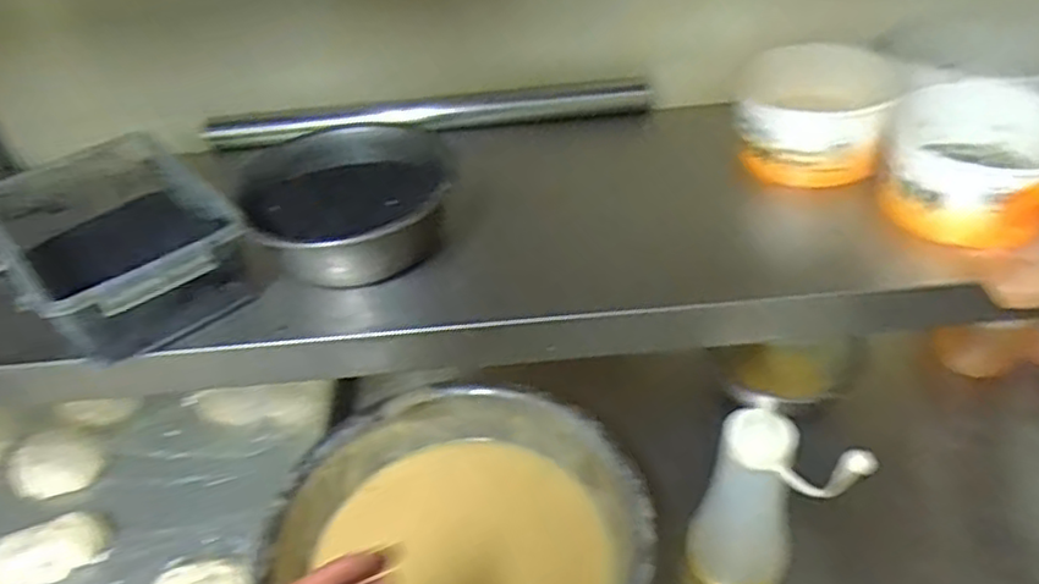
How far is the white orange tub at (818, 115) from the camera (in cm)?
66.0
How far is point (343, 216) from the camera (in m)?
0.582
